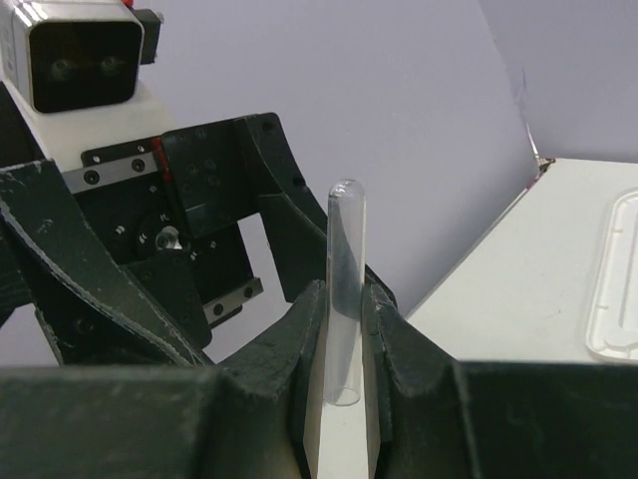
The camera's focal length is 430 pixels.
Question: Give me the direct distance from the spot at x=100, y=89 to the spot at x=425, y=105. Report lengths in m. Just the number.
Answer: 0.563

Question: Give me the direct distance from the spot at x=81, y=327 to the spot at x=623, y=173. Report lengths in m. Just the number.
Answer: 0.759

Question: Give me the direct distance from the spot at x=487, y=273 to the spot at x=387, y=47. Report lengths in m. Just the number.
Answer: 0.370

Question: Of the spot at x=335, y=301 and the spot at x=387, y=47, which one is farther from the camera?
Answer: spot at x=387, y=47

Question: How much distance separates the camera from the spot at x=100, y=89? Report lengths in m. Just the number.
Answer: 0.189

